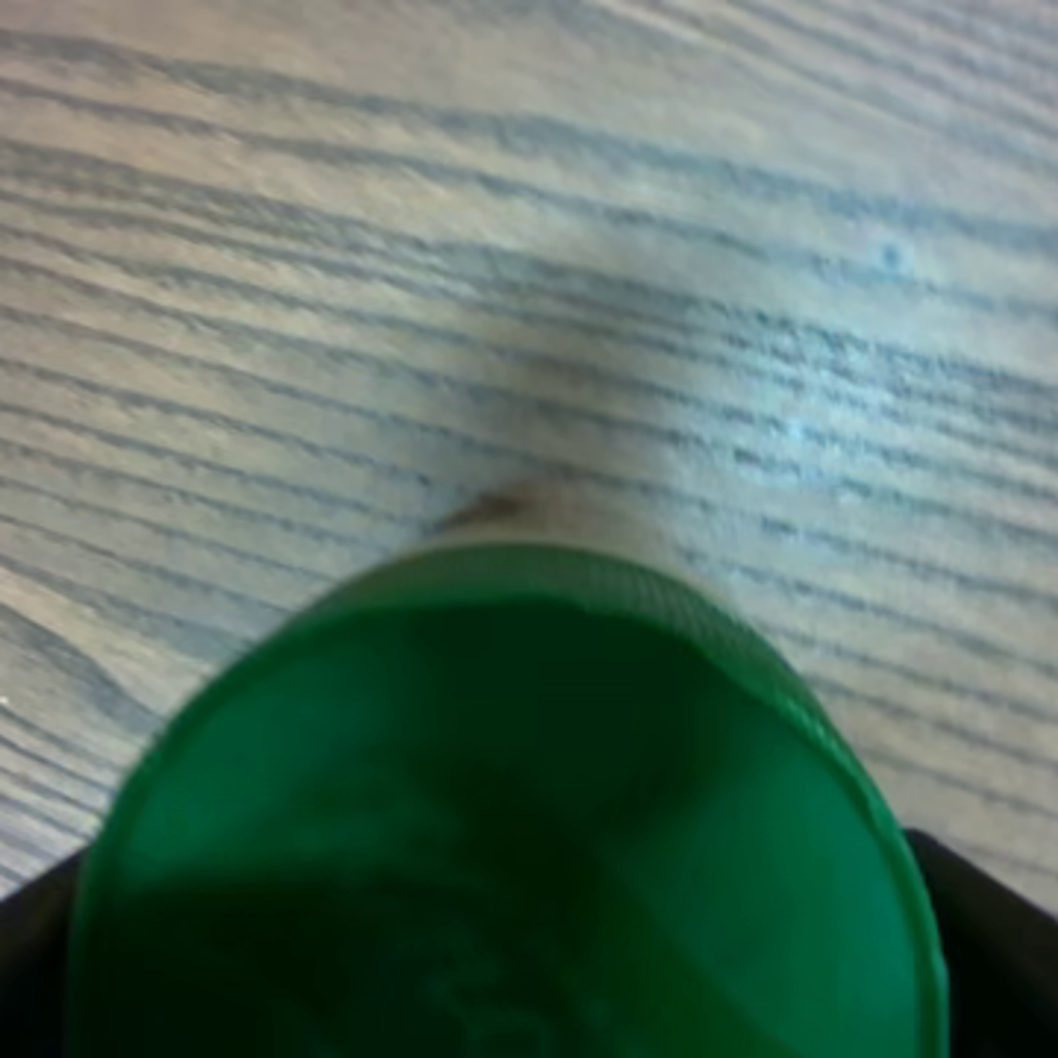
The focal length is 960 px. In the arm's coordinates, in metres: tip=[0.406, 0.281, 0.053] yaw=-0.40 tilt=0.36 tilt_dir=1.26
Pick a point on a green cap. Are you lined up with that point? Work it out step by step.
Green cap: pixel (501, 833)
Where the gripper would land: (527, 875)
Error right in the picture ≈ 0.000 m
Error up in the picture ≈ 0.016 m
Picture right, in the arm's axes = (cos(yaw), sin(yaw)) = (cos(-0.40), sin(-0.40)) = (0.921, -0.389)
Picture up, in the arm's axes = (-sin(yaw), cos(yaw)) = (0.389, 0.921)
Move = error right * picture right + error up * picture up = 0.000 * (0.921, -0.389) + 0.016 * (0.389, 0.921) = (0.006, 0.015) m
New position = tip + move = (0.406, 0.281) + (0.006, 0.015) = (0.412, 0.296) m
Distance to move = sqrt(0.006^2 + 0.015^2) = 0.016 m
Lined up (within 0.02 m)? 0.016 < 0.02, so yes
